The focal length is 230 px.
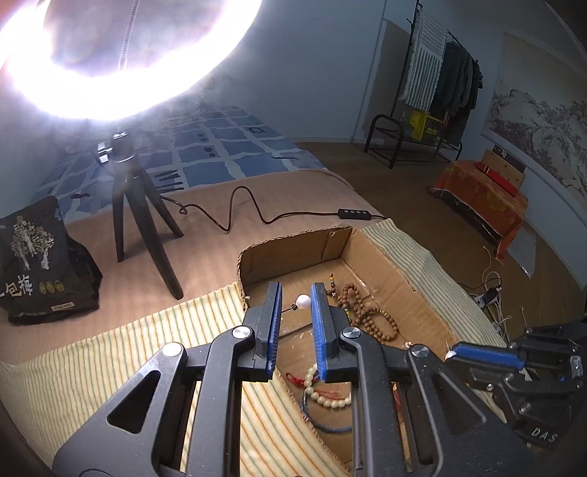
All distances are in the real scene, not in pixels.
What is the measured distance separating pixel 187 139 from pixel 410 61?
165.3cm

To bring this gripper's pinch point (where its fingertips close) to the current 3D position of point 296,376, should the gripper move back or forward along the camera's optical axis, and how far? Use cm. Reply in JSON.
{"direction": "forward", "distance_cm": 6.4}

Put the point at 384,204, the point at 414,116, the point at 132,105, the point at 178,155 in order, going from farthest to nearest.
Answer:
the point at 414,116 > the point at 384,204 > the point at 178,155 > the point at 132,105

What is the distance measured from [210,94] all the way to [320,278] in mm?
920

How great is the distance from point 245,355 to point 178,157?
658mm

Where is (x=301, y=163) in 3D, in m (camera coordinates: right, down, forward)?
(0.022, -0.192, 0.620)

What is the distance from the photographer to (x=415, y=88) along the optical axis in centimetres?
135.2

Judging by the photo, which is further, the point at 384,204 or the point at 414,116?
the point at 414,116

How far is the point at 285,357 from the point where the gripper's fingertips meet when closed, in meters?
0.12

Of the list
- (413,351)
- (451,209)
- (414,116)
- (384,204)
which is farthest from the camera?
(414,116)

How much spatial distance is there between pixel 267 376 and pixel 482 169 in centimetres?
192.2

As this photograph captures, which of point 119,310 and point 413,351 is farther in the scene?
point 119,310

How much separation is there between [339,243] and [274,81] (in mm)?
1478

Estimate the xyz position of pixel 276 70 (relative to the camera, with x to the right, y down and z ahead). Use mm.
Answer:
(-122, -1108, 1268)

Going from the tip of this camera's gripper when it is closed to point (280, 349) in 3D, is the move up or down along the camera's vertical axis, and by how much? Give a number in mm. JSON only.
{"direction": "down", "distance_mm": 89}

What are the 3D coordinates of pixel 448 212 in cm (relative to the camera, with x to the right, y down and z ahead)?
(102.9, -12.8, 125.6)

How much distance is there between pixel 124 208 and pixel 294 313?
379mm

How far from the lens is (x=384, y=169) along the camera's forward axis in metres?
1.59

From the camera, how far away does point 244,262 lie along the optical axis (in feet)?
0.80

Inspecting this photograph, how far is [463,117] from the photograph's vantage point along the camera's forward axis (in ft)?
5.15

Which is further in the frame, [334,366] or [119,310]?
[119,310]

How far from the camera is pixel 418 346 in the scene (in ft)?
0.22

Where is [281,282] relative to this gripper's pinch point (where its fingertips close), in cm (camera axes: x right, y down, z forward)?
(-1.5, 3.0, 15.1)

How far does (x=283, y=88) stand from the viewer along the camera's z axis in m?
1.39

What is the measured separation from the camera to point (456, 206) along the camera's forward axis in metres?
1.29

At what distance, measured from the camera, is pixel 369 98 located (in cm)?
172.1

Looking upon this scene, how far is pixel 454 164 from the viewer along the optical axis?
1203mm
